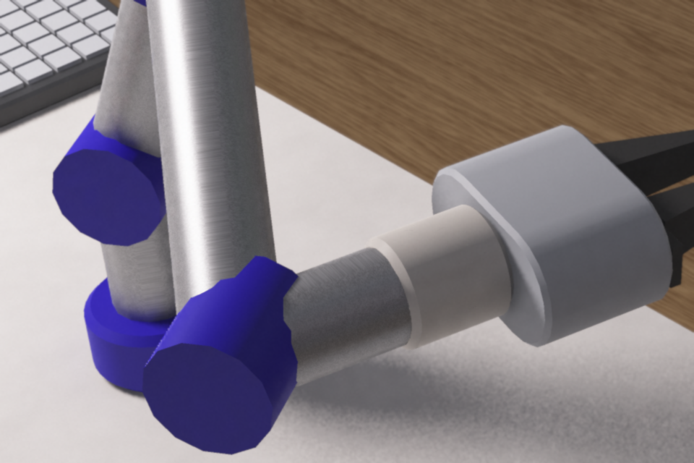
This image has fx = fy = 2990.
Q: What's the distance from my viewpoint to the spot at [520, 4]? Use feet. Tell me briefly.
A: It's about 11.5ft away.
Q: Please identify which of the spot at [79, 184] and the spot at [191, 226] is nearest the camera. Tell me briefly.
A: The nearer one is the spot at [191, 226].
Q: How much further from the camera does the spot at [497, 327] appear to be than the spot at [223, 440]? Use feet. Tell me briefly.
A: It's 0.9ft farther away.
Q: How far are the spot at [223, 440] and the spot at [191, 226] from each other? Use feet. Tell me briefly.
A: About 0.3ft, straight-line.
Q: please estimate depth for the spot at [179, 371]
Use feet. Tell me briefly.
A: Close to 3.9ft.
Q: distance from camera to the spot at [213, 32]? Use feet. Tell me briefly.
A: Somewhere near 4.2ft.
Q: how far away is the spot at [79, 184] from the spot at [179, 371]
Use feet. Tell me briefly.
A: They're about 0.8ft apart.
